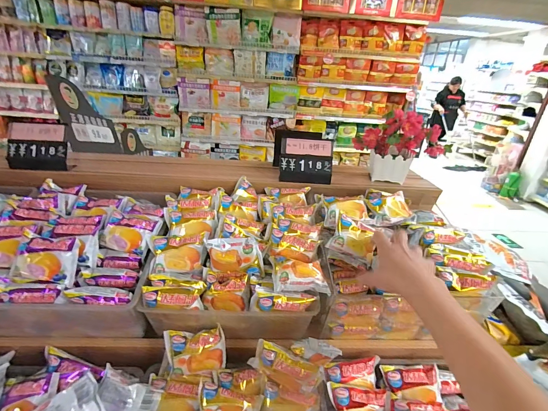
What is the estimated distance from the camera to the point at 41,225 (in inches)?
19.90

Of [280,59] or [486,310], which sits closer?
[486,310]

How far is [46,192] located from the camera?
1.901ft

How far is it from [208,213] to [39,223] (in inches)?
11.36

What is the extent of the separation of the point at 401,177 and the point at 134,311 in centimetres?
62.3

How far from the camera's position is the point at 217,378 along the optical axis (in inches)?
18.94

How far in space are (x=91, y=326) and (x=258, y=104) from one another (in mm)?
2586

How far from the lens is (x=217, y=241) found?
508 millimetres

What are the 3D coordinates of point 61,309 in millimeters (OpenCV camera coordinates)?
(-331, 162, 458)

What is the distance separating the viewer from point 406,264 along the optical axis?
403 mm

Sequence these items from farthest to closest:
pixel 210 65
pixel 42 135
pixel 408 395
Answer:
pixel 210 65 → pixel 42 135 → pixel 408 395

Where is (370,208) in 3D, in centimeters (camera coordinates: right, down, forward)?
(19.6, 0.6, 59.9)

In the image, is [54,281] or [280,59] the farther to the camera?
[280,59]

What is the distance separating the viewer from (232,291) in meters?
0.496

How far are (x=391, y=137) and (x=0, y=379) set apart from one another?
79.3 cm

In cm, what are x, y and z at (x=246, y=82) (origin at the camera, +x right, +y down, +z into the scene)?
(-25.6, -114.1, 272.6)

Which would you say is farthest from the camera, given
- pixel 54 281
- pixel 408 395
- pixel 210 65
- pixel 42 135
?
pixel 210 65

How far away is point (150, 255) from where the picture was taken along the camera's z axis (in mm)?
521

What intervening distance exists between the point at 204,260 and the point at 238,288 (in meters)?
0.083

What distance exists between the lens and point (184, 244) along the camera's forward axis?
52.7 cm

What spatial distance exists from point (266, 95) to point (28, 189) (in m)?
2.428

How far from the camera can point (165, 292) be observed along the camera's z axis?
46.4 cm

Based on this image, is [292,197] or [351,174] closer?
[292,197]
